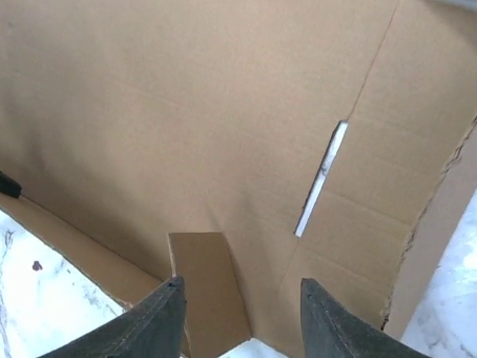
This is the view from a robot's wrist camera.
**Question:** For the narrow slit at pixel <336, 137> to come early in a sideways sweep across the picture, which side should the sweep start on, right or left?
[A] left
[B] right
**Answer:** B

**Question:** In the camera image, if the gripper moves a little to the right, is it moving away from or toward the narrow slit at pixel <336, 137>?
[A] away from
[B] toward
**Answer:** B

